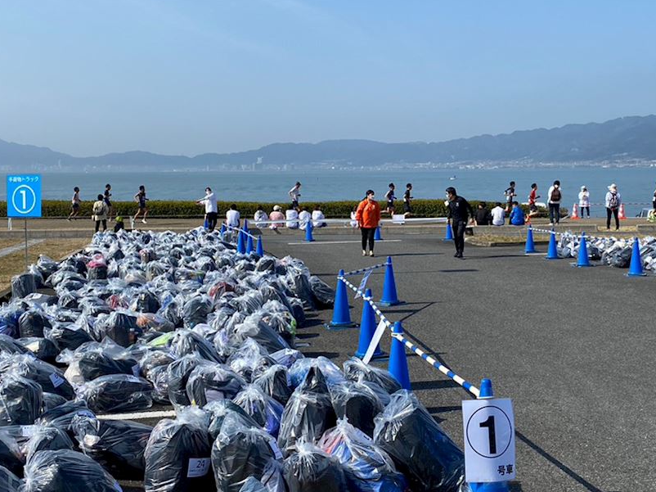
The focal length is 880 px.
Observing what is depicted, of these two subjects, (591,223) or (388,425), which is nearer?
(388,425)

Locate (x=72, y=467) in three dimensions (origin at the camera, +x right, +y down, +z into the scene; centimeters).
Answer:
(-146, 127, 514)

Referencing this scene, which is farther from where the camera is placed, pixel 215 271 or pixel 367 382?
pixel 215 271

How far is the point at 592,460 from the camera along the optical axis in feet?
20.2

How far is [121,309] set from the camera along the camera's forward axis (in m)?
11.8

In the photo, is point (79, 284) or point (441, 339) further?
point (79, 284)

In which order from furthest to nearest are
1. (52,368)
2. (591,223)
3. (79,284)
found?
(591,223), (79,284), (52,368)

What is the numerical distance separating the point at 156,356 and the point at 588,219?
106ft

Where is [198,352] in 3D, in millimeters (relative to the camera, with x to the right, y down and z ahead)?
(-1220, 1004, 8396)

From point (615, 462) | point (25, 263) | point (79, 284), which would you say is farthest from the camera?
point (25, 263)

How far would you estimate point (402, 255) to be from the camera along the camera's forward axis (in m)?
23.4

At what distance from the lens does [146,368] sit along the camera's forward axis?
27.4ft

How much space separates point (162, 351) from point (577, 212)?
33684mm

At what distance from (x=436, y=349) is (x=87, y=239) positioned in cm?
2165

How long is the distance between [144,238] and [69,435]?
1617 cm

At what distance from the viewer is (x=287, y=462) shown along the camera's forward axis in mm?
5272

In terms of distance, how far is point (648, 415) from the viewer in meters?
7.30

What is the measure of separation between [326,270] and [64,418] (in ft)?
42.9

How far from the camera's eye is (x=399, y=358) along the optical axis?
26.3ft

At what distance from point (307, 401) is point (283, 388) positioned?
38.5 inches

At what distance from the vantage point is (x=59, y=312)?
11.3 metres

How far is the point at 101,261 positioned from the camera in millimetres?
17202

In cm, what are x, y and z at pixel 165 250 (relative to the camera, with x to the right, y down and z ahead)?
(-342, 10, 1876)
